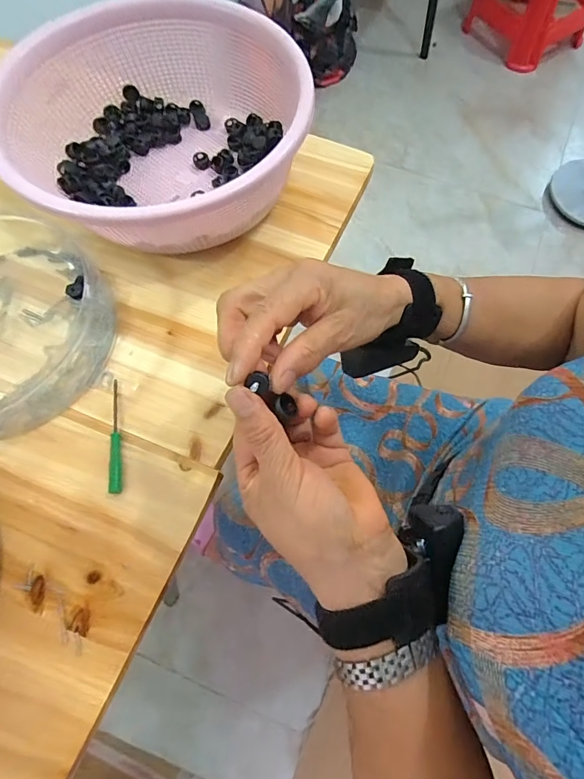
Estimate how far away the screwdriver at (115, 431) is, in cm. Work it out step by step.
Opposite edges: (115, 379), (115, 496)
Real size across the line of sight: about 9.9 cm
Apparent size = 496 - 379 = 117 px
Focal length: about 420 px
Depth = focal length * real size / apparent size = 420 * 9.9 / 117 = 35.5 cm
